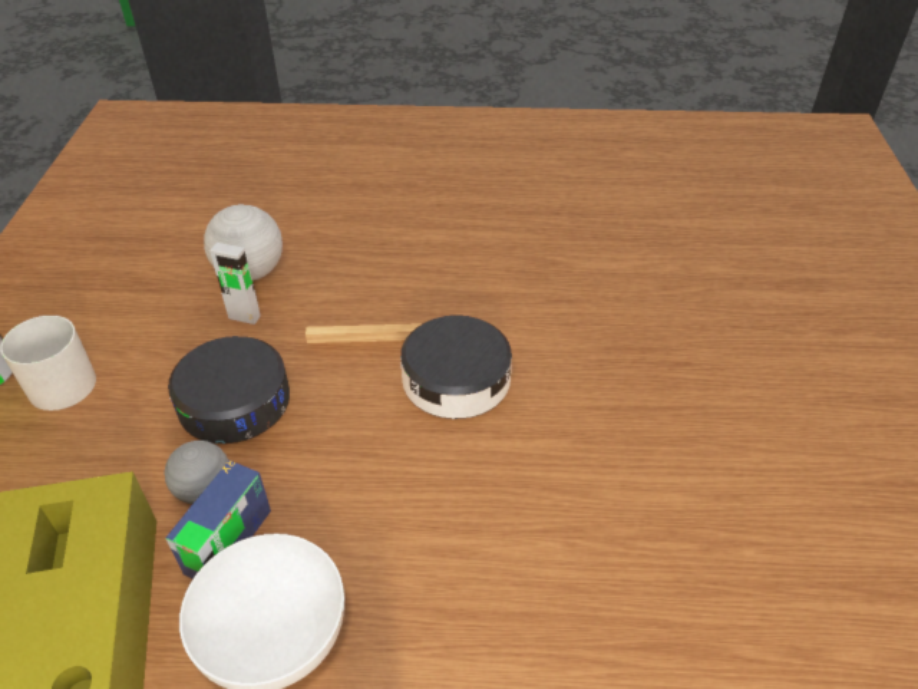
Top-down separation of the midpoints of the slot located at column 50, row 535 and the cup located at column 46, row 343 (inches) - 7.3 inches
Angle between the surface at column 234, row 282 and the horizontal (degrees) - 90°
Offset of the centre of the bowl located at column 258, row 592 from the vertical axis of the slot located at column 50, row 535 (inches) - 5.2 inches
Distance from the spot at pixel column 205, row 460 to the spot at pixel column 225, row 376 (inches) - 3.1 inches
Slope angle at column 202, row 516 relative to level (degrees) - 0°
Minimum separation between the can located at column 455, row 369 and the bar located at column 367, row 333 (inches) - 0.3 inches
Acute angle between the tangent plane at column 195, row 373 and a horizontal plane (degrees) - 0°
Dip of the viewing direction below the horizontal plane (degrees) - 45°
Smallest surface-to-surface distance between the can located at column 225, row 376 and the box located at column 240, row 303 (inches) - 1.8 inches
